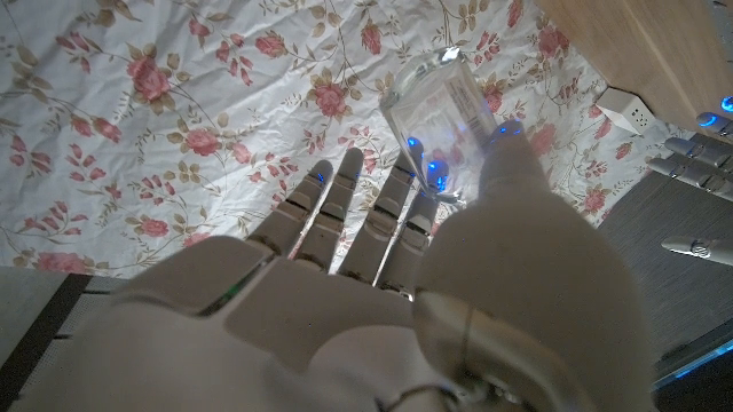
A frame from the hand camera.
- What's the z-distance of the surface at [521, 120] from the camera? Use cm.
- About 57.7 centimeters
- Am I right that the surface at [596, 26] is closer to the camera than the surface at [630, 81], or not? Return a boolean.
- True
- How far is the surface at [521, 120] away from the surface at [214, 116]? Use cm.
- About 62.2 centimeters
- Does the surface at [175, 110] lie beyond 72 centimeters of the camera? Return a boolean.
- False
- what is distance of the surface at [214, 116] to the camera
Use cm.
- About 43.5 centimeters
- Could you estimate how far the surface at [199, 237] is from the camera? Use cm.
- About 56.0 centimeters
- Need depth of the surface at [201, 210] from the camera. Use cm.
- About 52.4 centimeters
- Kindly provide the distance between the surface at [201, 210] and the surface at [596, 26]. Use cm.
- About 78.9 centimeters
